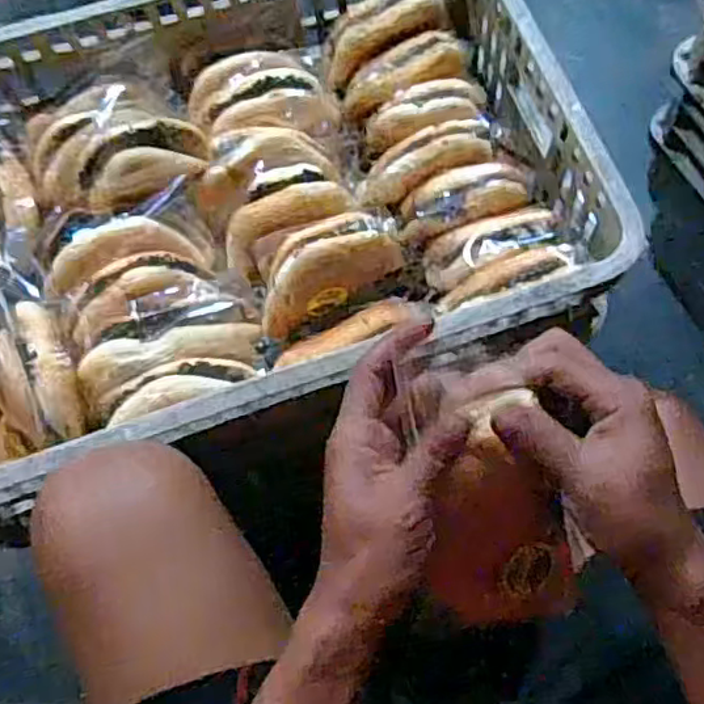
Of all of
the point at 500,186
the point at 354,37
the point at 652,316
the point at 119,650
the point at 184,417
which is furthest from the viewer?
the point at 652,316

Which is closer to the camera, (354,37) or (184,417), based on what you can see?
(184,417)

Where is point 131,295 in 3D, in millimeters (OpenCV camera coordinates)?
(-182, -47, 676)

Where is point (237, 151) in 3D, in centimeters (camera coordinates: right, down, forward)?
(-10.1, -18.2, 71.9)

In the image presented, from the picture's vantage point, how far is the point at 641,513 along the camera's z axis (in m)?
0.357

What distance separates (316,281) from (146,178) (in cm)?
17.5

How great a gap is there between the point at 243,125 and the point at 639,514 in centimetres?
52.2

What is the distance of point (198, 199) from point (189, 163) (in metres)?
0.033

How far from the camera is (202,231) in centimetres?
72.7

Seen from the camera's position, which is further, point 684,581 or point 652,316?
point 652,316

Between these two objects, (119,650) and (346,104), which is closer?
(119,650)

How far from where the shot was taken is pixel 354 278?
2.285 ft

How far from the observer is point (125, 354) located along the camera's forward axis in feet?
2.179

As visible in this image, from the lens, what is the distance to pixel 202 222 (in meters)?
0.726

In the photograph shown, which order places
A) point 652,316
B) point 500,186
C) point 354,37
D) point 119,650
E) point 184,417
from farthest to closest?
point 652,316
point 354,37
point 500,186
point 184,417
point 119,650

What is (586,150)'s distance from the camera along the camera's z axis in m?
0.623

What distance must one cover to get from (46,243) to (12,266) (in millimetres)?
36

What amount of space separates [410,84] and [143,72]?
25.2 cm

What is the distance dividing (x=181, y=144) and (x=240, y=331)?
0.602ft

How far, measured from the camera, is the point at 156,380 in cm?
64.9

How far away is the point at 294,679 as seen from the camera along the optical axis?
377 millimetres

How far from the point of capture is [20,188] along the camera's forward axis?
2.446 ft

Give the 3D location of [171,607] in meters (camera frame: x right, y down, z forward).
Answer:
(-0.115, 0.166, 0.517)
